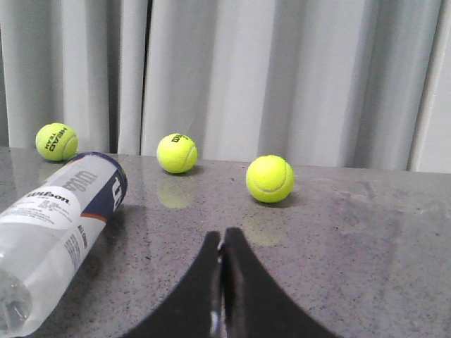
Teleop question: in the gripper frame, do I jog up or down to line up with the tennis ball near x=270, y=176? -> down
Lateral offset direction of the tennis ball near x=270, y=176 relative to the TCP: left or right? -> right
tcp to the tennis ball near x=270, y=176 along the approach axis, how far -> approx. 332 mm
